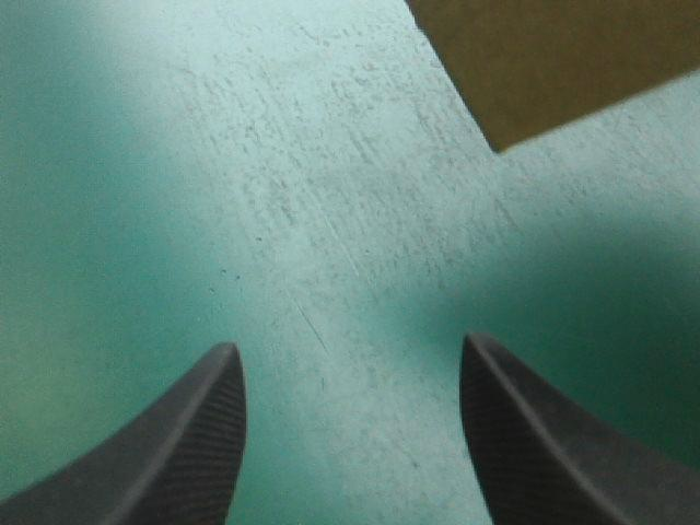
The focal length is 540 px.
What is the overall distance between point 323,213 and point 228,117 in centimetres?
11.5

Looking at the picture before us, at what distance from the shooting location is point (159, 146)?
0.393 m

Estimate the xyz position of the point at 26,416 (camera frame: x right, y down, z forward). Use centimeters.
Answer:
(-17.6, 10.0, 30.1)

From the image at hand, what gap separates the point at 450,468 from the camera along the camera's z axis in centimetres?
26.9

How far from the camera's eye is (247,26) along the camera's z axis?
0.453 meters

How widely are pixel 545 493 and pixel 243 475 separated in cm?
23.3

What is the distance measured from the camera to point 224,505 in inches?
4.04

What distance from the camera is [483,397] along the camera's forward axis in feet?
0.333

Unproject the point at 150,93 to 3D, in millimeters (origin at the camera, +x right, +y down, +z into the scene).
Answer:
(-151, -110, 421)

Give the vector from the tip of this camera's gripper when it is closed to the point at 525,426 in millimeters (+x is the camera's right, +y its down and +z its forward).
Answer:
(25, -3, -38)

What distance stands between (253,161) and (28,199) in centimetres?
15.6

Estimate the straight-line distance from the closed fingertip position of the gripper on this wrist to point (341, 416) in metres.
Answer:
0.177

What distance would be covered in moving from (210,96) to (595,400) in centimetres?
32.8

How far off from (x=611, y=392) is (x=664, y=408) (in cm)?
2.5

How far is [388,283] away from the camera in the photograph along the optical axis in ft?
1.055

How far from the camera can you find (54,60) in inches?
17.70

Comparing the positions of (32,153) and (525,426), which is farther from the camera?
(32,153)

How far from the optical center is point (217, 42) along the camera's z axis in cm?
44.6

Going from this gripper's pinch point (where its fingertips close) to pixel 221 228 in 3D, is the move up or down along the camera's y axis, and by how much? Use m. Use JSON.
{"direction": "up", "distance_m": 0.037}

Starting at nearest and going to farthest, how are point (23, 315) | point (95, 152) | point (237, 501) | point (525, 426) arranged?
point (525, 426), point (237, 501), point (23, 315), point (95, 152)

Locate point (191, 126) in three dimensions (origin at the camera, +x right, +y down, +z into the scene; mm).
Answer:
(-113, -81, 400)

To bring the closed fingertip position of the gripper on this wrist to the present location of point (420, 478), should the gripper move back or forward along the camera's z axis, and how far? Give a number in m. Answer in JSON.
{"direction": "forward", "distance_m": 0.148}

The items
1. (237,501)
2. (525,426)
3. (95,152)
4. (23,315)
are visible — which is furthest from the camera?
(95,152)

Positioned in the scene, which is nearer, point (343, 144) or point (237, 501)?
point (237, 501)

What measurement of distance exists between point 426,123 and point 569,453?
0.331 metres

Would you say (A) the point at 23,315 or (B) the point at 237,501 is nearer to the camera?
(B) the point at 237,501

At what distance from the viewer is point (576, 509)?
6.4 centimetres
